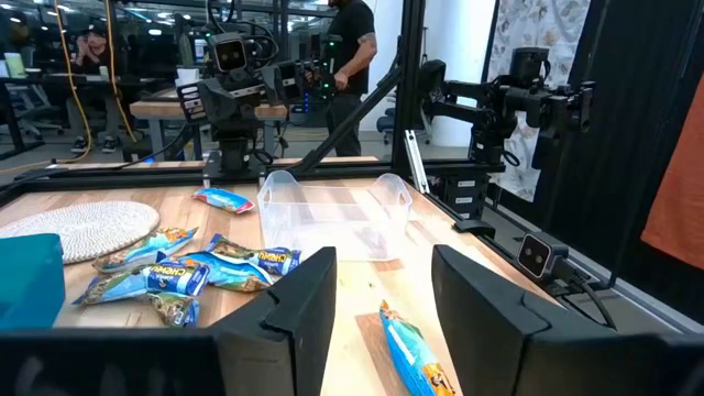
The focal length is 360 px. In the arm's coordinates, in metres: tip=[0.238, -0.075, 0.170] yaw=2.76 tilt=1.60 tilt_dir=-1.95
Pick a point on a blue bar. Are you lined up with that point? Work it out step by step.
Blue bar: at (413, 352)
Going straight down, the gripper lands: below the picture
Error right in the picture ≈ 0.043 m
Error up in the picture ≈ 0.135 m
Picture right, in the arm's axes = (cos(yaw), sin(yaw)) = (cos(2.76), sin(2.76)) = (-0.928, 0.372)
Picture up, in the arm's axes = (-sin(yaw), cos(yaw)) = (-0.372, -0.928)
Move = error right × picture right + error up × picture up = 0.043 × (-0.928, 0.372) + 0.135 × (-0.372, -0.928) = (-0.090, -0.109) m
New position = tip + move = (0.238, -0.075) + (-0.090, -0.109) = (0.148, -0.184) m
Distance to move = √((-0.090)² + (-0.109)²) = 0.141 m
Lined up (within 0.02 m)? 0.141 ≥ 0.02, so no
